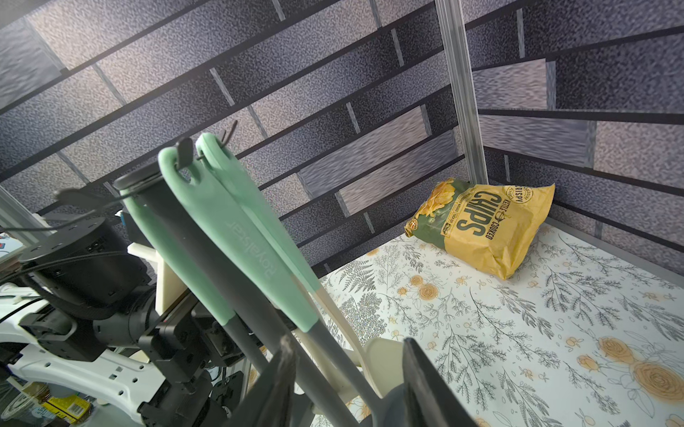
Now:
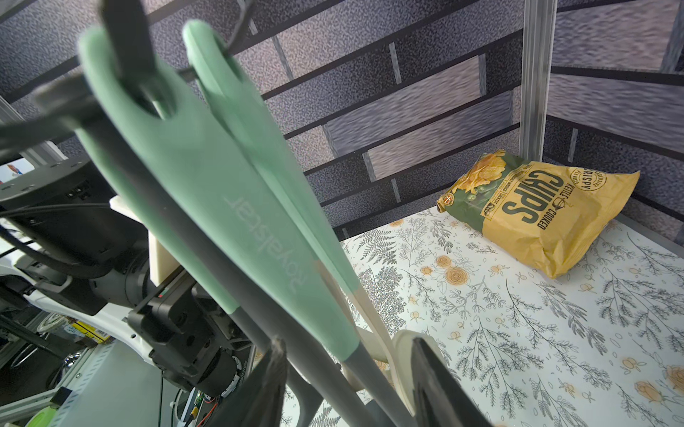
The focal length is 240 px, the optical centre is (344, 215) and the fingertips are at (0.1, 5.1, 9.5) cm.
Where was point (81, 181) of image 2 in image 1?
[98, 237]
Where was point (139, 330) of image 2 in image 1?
[149, 349]
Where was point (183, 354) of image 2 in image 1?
[184, 370]
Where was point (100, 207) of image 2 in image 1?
[116, 254]
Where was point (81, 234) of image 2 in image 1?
[95, 280]
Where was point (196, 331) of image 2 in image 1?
[194, 350]
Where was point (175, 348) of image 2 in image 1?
[178, 364]
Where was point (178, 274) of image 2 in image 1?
[180, 301]
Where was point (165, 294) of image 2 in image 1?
[169, 318]
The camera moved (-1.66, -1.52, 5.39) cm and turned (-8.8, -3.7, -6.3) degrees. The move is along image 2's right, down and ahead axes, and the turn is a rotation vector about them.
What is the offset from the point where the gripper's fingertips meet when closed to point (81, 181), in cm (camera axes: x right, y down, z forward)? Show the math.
Match in image 1: (98, 237)
Lens distortion: small
With the camera's turn undone = (98, 237) rotated by (8.8, 3.7, 6.3) degrees = (128, 175)
Shift in x = 128 - 81 = 47 px
Pixels from centre = 128 - 344 = -216 px
Depth = (focal length * move right - pixels from centre * move ahead) / shift = (240 * (-1.66) - (-216) * 5.39) / 47 = (-398.4 - (-1164.24)) / 47 = 765.84 / 47 = 16.3 cm
Right of the camera: about -18.0 cm
Down from the camera: about -2.1 cm
From the fingertips = (right, down, depth) - fingertips = (-18.0, -2.1, 16.3) - (0.1, 5.1, 9.5) = (-18.1, -7.2, 6.8) cm
Between the fingers? no
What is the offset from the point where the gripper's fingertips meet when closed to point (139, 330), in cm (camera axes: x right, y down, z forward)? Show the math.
Match in image 1: (149, 349)
Lens distortion: small
With the camera's turn undone = (149, 349) rotated by (8.8, 3.7, 6.3) degrees = (174, 281)
Shift in y = 281 - 330 = -49 px
Pixels from centre = 281 - 215 = 66 px
Depth = (focal length * move down - pixels from centre * move ahead) / shift = (240 * (-1.52) - 66 * 5.39) / (-49) = (-364.8 - 355.74) / (-49) = -720.54 / (-49) = 14.7 cm
Right of the camera: about -12.7 cm
Down from the camera: about 6.6 cm
From the fingertips = (right, down, depth) - fingertips = (-12.7, 6.6, 14.7) - (0.1, 5.1, 9.5) = (-12.8, 1.5, 5.2) cm
Between the fingers? no
